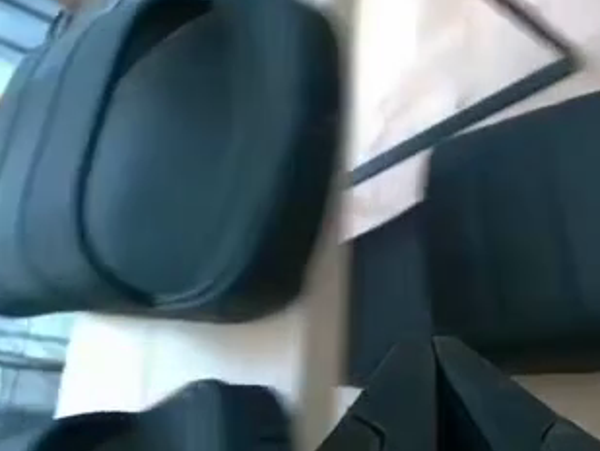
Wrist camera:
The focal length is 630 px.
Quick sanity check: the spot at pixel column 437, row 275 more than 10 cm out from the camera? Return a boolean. true
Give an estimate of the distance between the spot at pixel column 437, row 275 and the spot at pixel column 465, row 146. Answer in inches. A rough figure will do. 2 in
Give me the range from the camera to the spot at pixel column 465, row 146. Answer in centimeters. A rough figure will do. 24 cm
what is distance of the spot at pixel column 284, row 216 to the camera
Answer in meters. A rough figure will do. 0.14 m
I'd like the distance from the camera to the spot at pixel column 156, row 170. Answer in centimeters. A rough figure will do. 16 cm
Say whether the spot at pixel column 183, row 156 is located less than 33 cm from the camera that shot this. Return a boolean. true
